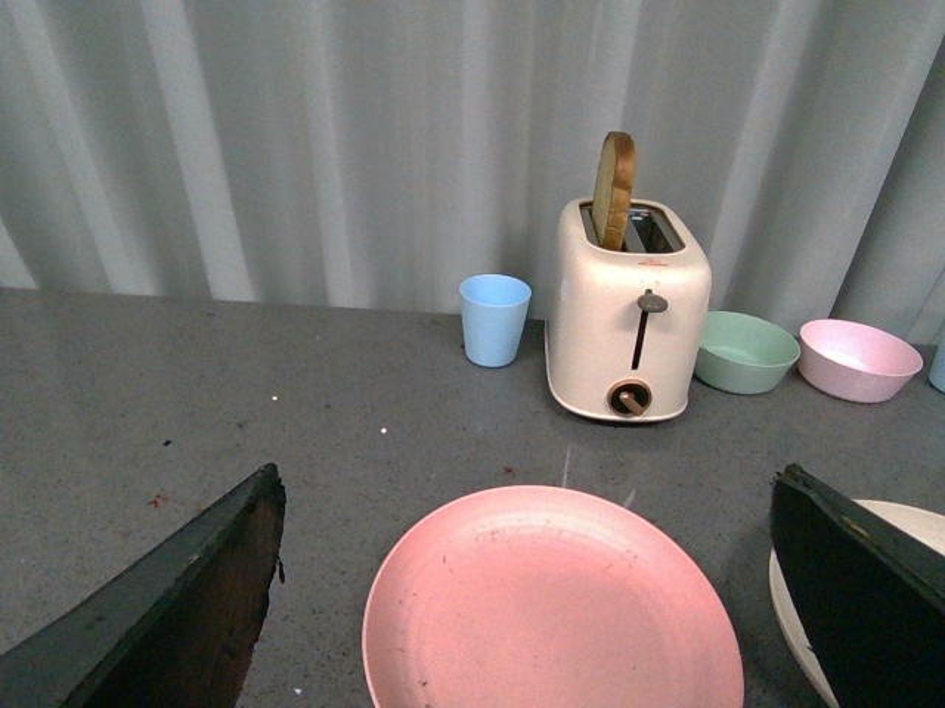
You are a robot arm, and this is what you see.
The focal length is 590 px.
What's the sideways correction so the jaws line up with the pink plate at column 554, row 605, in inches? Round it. right: 2 inches
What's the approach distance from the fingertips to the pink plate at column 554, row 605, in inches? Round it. approx. 7 inches
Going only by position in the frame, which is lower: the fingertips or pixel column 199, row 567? pixel column 199, row 567
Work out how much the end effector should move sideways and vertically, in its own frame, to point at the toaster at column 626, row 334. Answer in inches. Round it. right: 5 inches, down: 7 inches
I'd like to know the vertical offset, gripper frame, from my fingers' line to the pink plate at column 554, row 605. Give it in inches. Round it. down: 11 inches
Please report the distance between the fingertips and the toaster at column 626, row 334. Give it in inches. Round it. approx. 17 inches
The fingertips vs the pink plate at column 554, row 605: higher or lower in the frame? higher
